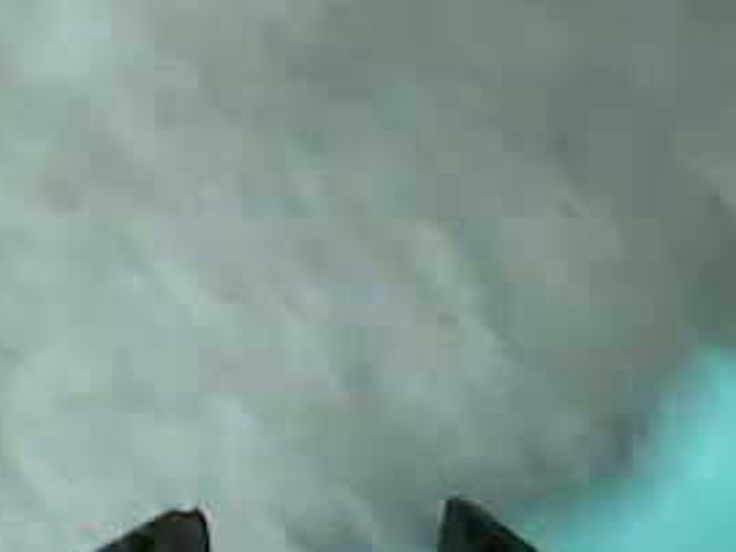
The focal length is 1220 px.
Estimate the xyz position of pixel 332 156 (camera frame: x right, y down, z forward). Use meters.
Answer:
(-0.005, -0.018, 0.183)

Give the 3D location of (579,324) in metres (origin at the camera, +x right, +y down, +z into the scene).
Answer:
(0.032, 0.007, 0.187)

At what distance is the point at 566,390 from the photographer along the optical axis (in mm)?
188

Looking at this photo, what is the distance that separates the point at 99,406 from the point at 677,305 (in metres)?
0.089

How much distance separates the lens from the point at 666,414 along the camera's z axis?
7.42 inches

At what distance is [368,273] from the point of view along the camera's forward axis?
185mm

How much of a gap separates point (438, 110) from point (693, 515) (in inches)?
2.79

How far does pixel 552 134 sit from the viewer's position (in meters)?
0.183

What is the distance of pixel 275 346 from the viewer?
18.7cm

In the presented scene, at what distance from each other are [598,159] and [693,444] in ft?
0.147

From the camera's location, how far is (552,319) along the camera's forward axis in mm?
186

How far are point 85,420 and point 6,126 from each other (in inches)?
1.83

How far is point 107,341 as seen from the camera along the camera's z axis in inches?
7.34

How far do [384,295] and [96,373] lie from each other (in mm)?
46

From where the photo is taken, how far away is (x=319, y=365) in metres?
0.187

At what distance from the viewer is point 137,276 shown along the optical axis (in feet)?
0.608

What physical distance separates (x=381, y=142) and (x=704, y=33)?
4.8 centimetres

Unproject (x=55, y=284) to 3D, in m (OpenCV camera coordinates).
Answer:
(-0.048, 0.001, 0.185)
